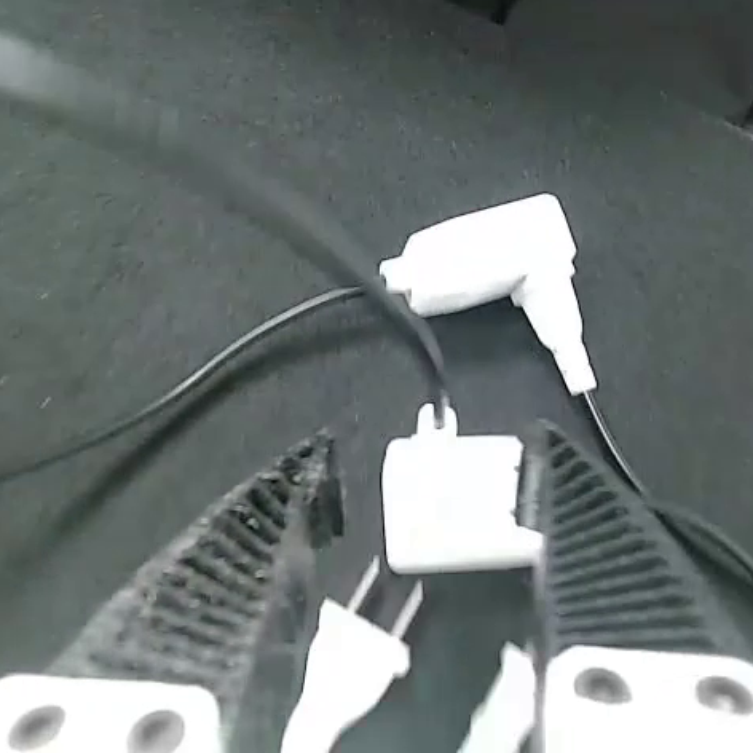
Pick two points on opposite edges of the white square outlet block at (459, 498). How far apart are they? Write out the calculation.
Actual size: about 4.4 cm
Edge pixels: (455, 418), (464, 569)
Size in pixels = sqrt((464 - 455)^2 + (569 - 418)^2) = 151 px
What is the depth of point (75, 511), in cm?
18.9
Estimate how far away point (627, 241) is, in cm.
25.6
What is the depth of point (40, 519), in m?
0.187
